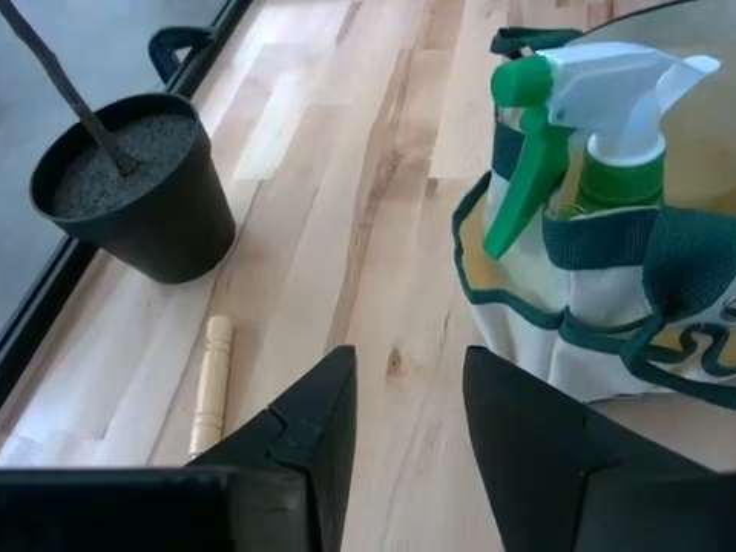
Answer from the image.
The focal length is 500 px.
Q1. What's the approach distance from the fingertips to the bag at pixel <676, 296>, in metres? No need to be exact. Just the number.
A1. 0.07

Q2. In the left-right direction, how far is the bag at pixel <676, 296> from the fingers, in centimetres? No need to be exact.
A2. 10 to the right

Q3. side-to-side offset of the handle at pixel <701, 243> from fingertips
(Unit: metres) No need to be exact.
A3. 0.10 to the right

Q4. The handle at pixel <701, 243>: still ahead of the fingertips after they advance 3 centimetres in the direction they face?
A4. yes

